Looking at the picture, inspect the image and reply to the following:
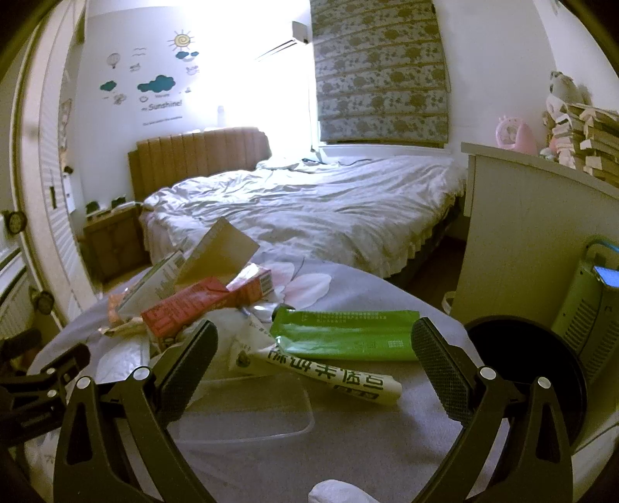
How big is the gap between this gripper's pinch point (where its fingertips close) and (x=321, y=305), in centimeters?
14.4

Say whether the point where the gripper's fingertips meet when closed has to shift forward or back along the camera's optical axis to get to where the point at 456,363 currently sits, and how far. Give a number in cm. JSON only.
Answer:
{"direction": "back", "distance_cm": 6.1}

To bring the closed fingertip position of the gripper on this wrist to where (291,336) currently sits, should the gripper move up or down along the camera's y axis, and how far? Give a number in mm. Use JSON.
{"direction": "down", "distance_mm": 35}

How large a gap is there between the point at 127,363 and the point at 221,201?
145.5cm

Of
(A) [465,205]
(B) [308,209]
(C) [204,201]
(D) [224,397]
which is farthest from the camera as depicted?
(C) [204,201]

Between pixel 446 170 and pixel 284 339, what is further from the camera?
pixel 446 170

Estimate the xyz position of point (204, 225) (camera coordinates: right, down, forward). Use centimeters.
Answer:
(-50.3, -15.4, 103.7)

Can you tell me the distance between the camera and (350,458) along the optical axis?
0.12 meters

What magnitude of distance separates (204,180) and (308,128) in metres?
1.14

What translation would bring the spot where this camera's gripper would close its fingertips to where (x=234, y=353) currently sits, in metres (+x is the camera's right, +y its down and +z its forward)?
(-0.060, 0.036, 0.038)

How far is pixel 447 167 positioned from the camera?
121.8cm

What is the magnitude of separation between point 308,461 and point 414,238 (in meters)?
0.88

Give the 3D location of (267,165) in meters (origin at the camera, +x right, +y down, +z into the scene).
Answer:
(-0.476, -1.003, 2.430)

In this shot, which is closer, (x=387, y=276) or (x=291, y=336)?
(x=291, y=336)

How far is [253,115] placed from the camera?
2.45 m

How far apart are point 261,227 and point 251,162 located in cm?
206.1

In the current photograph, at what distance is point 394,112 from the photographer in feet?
5.04

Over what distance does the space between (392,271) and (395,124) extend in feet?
4.62

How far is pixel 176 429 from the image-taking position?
0.14m

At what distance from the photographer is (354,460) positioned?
0.12 m

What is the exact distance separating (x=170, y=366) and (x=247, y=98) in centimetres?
304.0

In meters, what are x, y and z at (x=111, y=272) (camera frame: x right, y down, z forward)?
(-1.643, 0.112, 1.455)

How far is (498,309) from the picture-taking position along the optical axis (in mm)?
500

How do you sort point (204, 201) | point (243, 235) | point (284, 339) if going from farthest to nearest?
point (204, 201) > point (243, 235) > point (284, 339)

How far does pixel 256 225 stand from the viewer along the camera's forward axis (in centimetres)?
83.5

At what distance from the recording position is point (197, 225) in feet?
3.46

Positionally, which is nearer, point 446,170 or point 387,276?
point 387,276
